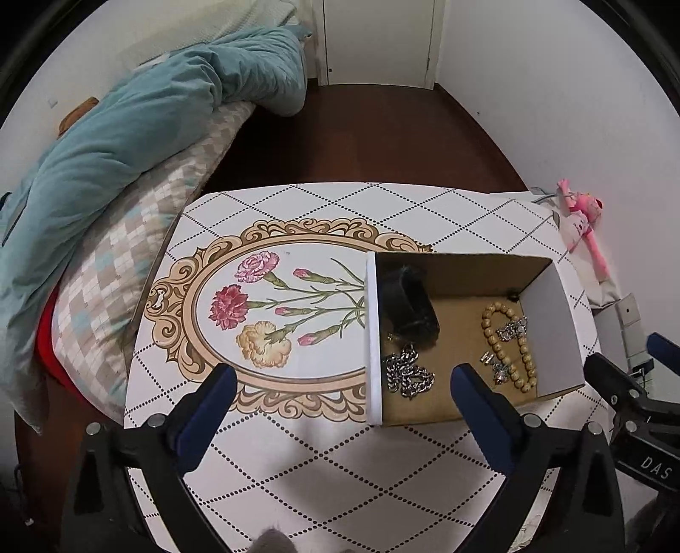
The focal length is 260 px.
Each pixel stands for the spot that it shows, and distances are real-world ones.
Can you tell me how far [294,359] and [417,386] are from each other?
0.108 meters

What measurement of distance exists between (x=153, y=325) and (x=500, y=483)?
0.387m

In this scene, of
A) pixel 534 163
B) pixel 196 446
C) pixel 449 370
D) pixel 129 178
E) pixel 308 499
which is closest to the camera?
pixel 196 446

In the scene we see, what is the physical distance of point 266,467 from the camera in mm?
174

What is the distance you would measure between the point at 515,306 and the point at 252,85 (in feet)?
2.421

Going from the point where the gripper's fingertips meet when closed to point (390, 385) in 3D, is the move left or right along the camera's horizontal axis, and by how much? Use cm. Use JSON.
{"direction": "right", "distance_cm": 4.0}

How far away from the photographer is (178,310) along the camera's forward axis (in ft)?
0.796

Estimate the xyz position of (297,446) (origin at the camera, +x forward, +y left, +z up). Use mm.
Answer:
(184, 37, -128)

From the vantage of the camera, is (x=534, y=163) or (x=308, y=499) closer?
(x=308, y=499)

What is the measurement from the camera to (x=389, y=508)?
0.508 feet

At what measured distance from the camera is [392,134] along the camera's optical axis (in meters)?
1.173

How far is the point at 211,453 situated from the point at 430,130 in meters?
1.585

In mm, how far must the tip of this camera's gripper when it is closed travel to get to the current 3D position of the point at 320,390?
93

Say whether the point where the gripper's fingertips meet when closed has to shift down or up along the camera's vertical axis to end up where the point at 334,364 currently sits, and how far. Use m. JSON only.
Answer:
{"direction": "down", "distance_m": 0.030}

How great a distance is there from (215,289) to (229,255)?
0.045m

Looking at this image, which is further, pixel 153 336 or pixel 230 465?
pixel 153 336

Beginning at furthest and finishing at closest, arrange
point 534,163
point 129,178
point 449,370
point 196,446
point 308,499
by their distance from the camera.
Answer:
point 534,163 → point 129,178 → point 449,370 → point 308,499 → point 196,446

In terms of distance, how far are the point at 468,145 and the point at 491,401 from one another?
4.932 feet

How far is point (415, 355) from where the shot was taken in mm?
213

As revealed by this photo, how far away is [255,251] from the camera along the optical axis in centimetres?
27.5

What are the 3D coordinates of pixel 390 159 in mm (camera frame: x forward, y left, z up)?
(1060, -218, 584)

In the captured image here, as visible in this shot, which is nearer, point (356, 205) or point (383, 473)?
point (383, 473)

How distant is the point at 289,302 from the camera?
24.6 centimetres

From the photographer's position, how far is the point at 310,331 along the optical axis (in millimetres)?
232

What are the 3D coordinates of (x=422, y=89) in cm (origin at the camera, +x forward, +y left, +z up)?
(158.9, -64.8, 161.3)

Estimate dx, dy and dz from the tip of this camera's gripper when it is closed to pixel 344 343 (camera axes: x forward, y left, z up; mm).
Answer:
(96, -2, -13)

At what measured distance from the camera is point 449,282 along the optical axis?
0.708 feet
